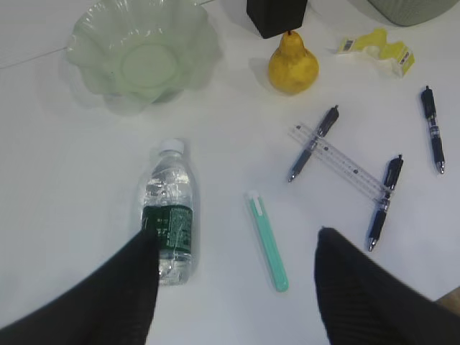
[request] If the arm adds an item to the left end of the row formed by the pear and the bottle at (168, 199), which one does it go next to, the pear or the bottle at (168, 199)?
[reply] The bottle
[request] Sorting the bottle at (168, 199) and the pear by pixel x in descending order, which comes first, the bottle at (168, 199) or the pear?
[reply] The pear
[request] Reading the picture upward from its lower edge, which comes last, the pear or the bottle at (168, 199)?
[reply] The pear
